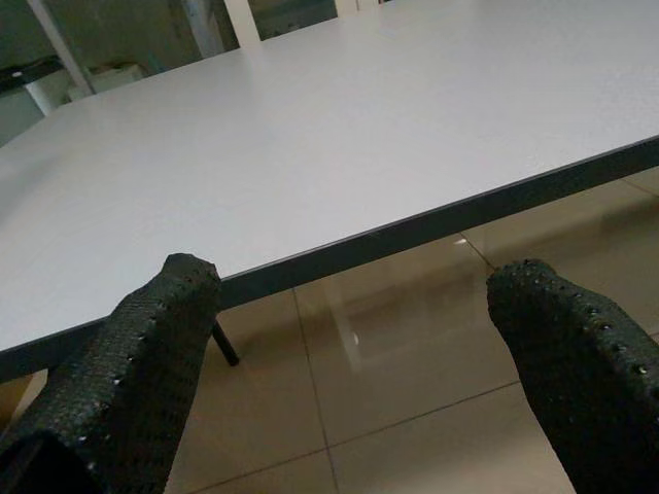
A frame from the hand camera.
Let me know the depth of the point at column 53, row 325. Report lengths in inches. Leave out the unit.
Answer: 7.6
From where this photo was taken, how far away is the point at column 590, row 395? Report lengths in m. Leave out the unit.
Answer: 0.068
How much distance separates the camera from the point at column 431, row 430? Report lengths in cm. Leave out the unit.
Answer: 81.3
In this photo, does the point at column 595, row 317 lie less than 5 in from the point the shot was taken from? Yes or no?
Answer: yes
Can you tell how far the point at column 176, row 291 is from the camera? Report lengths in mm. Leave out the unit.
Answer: 80
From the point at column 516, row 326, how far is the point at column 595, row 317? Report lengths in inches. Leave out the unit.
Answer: 0.9
